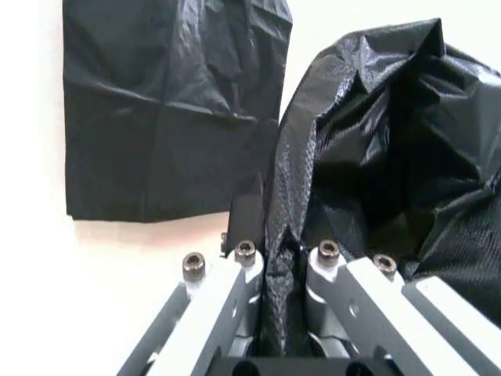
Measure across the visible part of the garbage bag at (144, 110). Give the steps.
True span ≈ 29.7 cm
Opposite edges: (65, 110), (279, 110)
Span in pixels = 279 - 65 = 214 px
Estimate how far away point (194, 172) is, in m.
0.360
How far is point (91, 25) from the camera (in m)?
0.265
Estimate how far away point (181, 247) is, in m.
0.431
